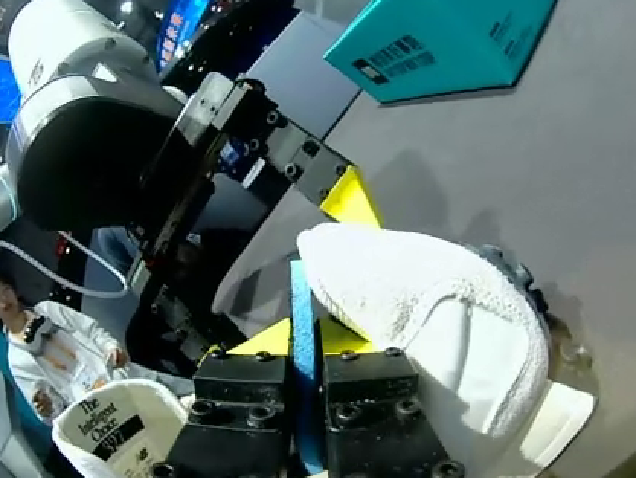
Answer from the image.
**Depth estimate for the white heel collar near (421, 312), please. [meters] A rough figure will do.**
0.08 m

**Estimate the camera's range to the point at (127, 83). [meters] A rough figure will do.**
0.13 m

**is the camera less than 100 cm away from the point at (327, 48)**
No

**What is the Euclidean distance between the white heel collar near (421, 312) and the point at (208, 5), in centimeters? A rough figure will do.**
557 cm

